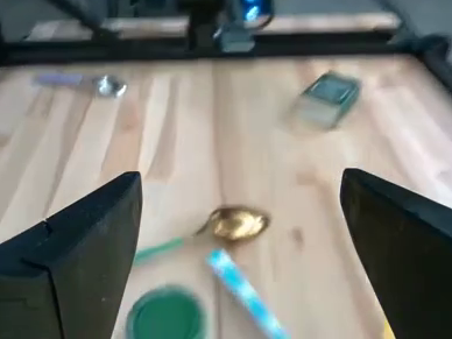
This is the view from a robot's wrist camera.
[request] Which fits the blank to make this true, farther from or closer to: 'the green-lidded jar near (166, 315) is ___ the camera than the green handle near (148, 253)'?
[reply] Closer to.
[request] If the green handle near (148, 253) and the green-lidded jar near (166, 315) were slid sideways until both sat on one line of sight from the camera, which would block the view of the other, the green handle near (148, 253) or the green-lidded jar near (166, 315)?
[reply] The green-lidded jar.
